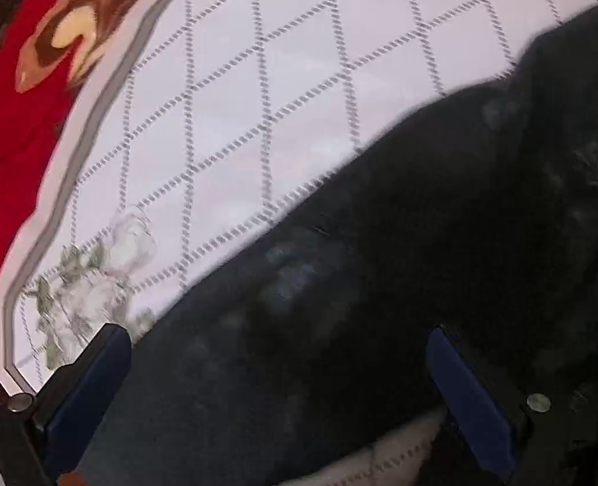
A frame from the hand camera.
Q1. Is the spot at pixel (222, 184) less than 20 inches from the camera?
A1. Yes

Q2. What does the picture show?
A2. An open gripper is positioned over dark fabric spread on a white, diamond-patterned cloth with flowers.

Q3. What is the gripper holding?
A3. Nothing visible between its fingers

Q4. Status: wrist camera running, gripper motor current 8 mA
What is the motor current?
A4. The gripper motor current is 8 mA.

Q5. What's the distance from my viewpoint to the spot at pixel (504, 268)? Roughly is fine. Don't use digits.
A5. Six inches

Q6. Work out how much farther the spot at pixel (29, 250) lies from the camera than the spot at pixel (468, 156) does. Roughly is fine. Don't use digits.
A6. Three inches

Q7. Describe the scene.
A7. A large piece of dark, nearly black fabric lies across a white cloth with a diamond line pattern and a printed floral design. Part of a red surface with brown and cream shapes shows in the top left corner. Two dark blue gripper fingers reach in from the bottom of the view.

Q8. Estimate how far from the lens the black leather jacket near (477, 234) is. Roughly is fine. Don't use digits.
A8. Seven inches

